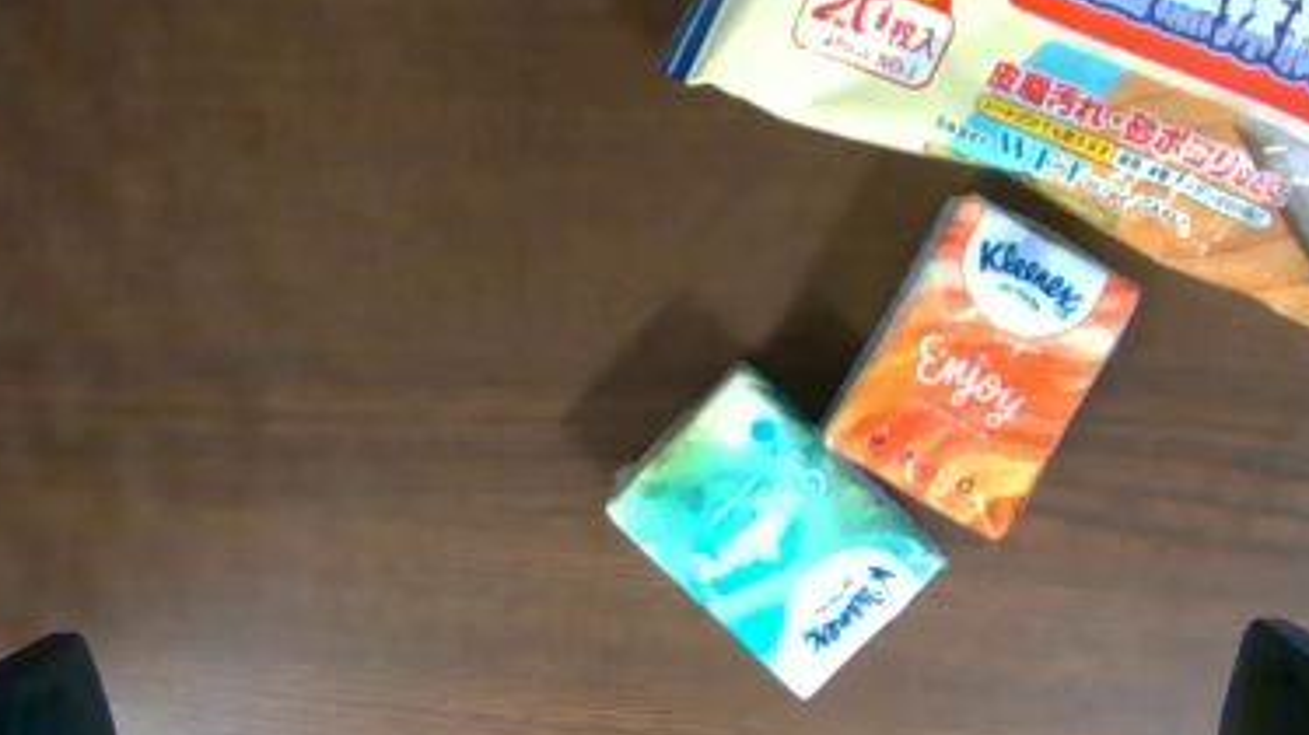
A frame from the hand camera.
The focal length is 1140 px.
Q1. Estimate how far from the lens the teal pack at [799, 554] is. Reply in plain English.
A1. From where the picture was taken, the teal pack at [799, 554] is about 29.3 cm away.

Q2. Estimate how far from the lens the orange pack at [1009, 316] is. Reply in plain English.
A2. From where the picture was taken, the orange pack at [1009, 316] is about 28.6 cm away.

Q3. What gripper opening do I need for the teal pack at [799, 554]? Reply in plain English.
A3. The width of the teal pack at [799, 554] is 5.1 cm.

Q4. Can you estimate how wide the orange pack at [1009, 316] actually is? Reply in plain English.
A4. The span of the orange pack at [1009, 316] from edge to edge is 5.2 cm.

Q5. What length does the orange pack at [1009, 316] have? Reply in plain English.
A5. In the real world, the longest dimension of the orange pack at [1009, 316] is about 7.5 cm.

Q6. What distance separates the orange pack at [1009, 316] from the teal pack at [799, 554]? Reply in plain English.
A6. In the real scene, the orange pack at [1009, 316] and the teal pack at [799, 554] are separated by 8.1 cm, point to point.

